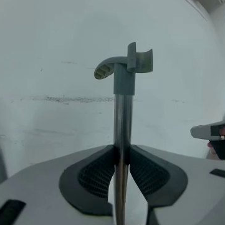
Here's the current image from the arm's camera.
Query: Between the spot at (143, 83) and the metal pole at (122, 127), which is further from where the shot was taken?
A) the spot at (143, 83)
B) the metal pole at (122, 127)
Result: A
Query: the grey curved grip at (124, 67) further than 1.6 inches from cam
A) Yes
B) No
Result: A
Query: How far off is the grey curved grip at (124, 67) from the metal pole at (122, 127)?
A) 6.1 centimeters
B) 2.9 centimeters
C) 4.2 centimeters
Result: A
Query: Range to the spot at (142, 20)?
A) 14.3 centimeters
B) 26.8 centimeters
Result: B
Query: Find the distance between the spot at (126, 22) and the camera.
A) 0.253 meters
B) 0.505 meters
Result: A
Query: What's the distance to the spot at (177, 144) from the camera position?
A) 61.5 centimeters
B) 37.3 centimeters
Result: B
